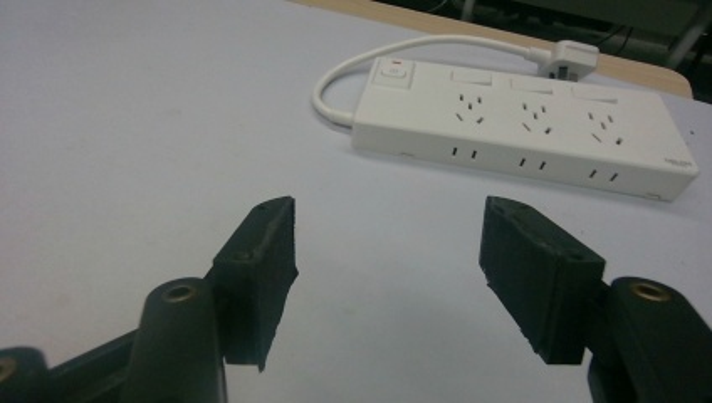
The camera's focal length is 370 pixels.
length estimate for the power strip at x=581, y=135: 21.0 cm.
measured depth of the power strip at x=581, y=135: 23.6 cm.
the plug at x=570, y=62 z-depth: 28.7 cm.
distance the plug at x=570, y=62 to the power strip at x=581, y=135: 8.7 cm.
